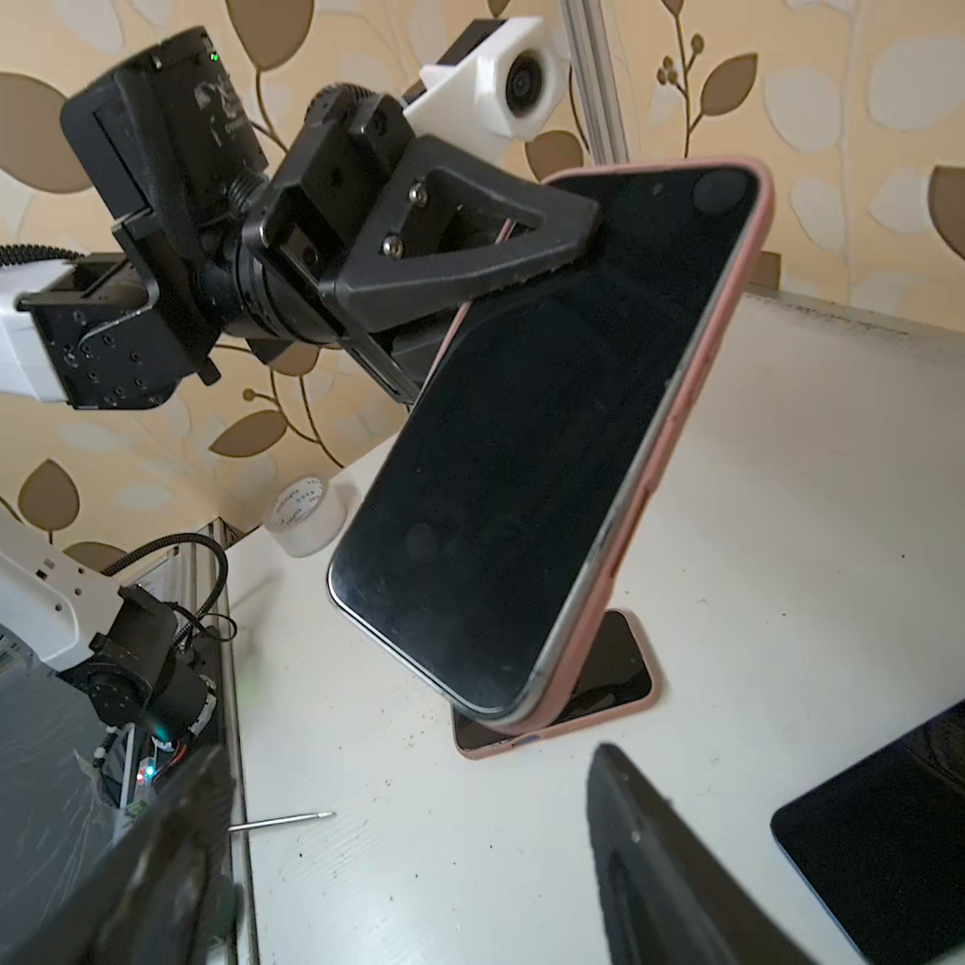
Is the soft pink silicone case at <604, 574> to the right of the fingers? yes
Which way, up or down in the image, would the pink phone case at <576, 725> have to slide to end up at the soft pink silicone case at <604, 574>? up
So to get the soft pink silicone case at <604, 574> to the pink phone case at <576, 725>, are we moving it closer to the camera or farther from the camera? farther
Hey, the gripper's getting a bit close to the pink phone case at <576, 725> — which way should it scoot sideways to line up? right
